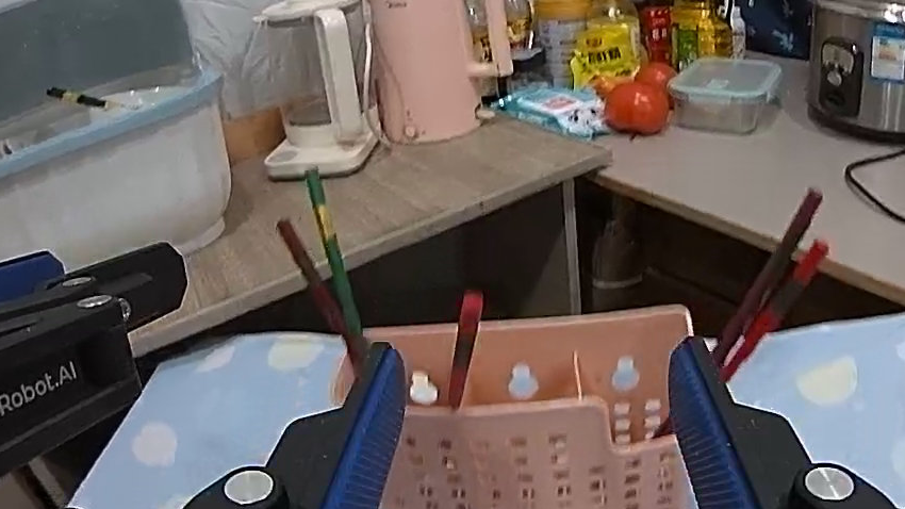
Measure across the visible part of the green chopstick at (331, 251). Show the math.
True span ≈ 9.5 cm
Endpoints: (309, 170), (355, 336)
Apparent span = √((355 - 309)² + (336 - 170)²) = 172 px
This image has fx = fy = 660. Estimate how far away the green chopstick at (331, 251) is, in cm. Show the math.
Distance from the camera = focal length × true span / apparent span = 660 × 9.5 / 172 = 36.5 cm
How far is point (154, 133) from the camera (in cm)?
58.3
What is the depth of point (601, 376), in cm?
37.3
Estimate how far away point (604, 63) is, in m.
1.040
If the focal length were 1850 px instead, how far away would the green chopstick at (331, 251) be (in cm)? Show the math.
Distance from the camera = focal length × true span / apparent span = 1850 × 9.5 / 172 = 102.2 cm
